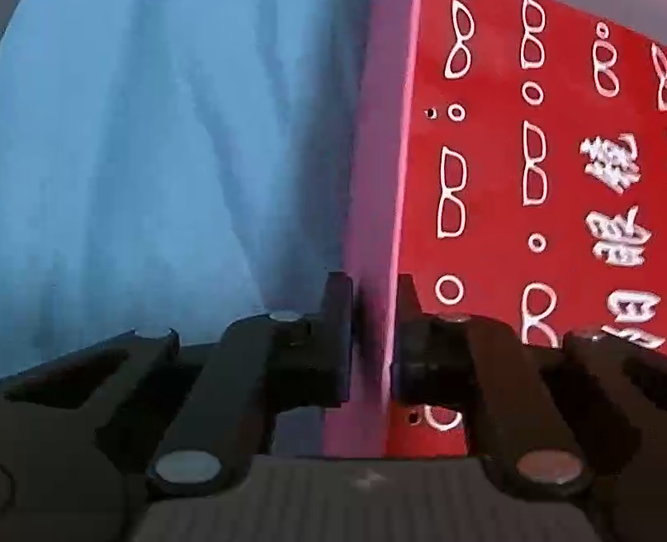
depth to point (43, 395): 8 centimeters
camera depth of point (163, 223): 22 centimeters
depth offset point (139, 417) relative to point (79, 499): 2 centimeters
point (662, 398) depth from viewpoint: 8 centimeters
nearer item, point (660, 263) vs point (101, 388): Point (101, 388)
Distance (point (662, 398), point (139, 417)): 7 centimeters
